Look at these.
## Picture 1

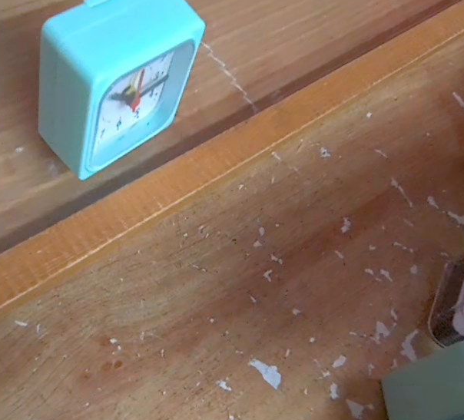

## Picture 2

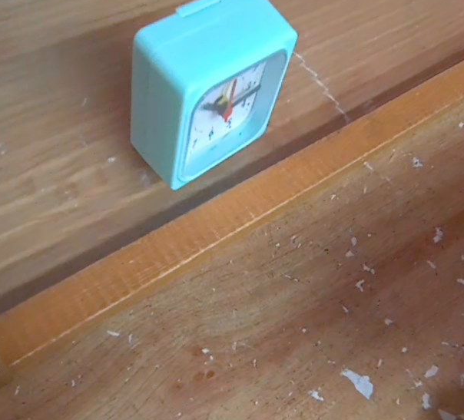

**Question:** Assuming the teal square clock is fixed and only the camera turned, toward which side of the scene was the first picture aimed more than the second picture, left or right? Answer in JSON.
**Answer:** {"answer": "right"}

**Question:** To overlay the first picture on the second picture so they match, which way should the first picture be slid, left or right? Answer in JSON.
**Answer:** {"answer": "right"}

